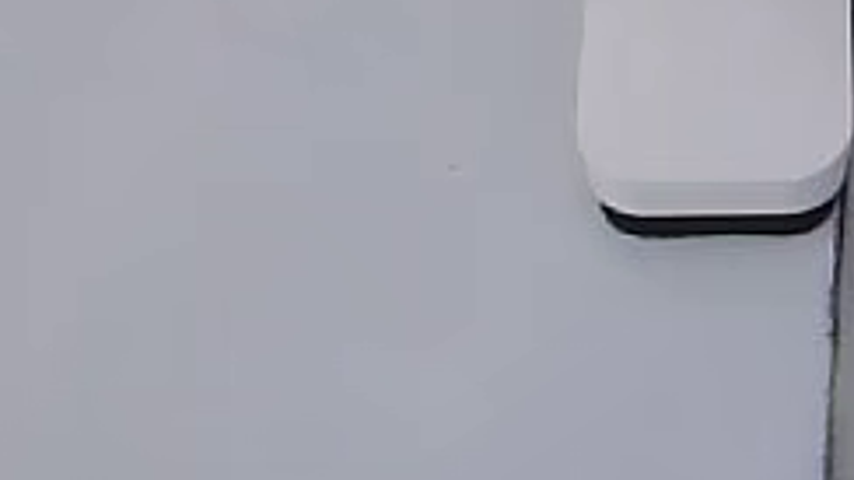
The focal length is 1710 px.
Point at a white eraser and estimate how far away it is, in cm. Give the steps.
Pixel: (719, 12)
Opposite edges: (586, 21), (848, 21)
Apparent size = 848 - 586 = 262 px
Real size ≈ 6.2 cm
Distance = focal length × real size / apparent size = 1710 × 6.2 / 262 = 40.5 cm
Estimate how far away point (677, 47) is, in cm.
39.9
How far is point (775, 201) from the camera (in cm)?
38.4
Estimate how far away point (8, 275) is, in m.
0.41
